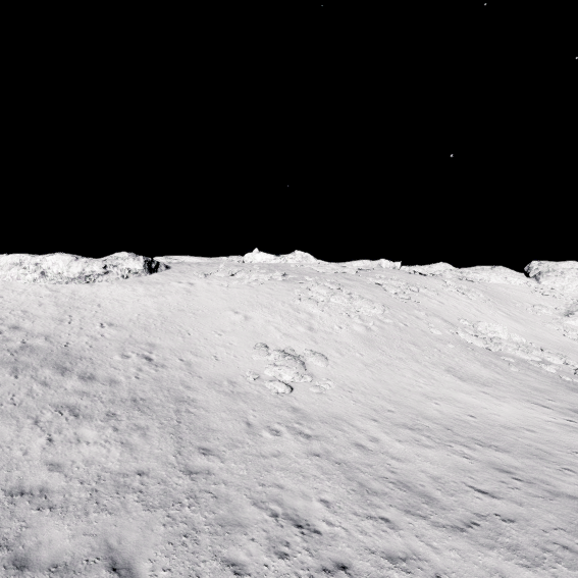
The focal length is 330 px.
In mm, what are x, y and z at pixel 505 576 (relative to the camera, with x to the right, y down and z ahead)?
(4941, 6592, 7419)

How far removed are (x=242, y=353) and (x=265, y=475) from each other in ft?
30.3

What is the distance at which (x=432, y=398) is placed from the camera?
1714cm

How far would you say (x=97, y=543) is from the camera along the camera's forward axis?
6882mm

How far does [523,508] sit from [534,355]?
20.5 m

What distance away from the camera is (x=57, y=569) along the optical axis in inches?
246

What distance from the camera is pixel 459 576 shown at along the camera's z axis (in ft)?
23.8

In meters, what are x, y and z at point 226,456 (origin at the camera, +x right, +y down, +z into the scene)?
(-2.02, 5.44, 10.50)

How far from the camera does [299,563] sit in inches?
279

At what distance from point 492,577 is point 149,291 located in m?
26.6

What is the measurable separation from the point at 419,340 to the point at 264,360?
1233 centimetres

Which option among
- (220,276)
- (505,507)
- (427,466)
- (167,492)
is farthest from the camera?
(220,276)

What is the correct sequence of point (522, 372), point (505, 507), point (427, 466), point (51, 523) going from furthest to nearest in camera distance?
1. point (522, 372)
2. point (427, 466)
3. point (505, 507)
4. point (51, 523)

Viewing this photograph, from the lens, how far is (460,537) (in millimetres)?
8395

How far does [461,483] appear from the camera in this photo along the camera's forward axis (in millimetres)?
10659

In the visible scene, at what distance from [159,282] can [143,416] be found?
64.4 ft

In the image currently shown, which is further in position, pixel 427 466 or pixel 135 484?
pixel 427 466

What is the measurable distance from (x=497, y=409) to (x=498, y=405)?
0.57m

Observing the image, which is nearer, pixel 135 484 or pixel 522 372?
pixel 135 484

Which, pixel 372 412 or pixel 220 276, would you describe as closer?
pixel 372 412

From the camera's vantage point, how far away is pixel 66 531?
23.2 ft

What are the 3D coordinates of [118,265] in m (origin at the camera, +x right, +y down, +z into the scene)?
(-15.63, -2.08, 29.88)

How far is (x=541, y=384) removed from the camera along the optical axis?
21144 mm
